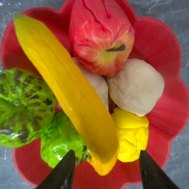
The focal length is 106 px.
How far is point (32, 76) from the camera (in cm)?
10.5
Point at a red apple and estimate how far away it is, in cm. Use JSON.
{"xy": [100, 35], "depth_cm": 8.8}
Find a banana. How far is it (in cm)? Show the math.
Location: (64, 85)
Opposite edges: (26, 16), (115, 162)
Size in the image = sqrt((115 - 26)**2 + (162 - 16)**2) = 171 px
Physical size ~ 14.3 cm
Depth = focal length * physical size / size in the image = 106 * 14.3 / 171 = 8.9 cm
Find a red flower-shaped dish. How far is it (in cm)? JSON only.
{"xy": [167, 65], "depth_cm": 14.7}
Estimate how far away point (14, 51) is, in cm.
12.1
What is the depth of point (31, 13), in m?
0.111
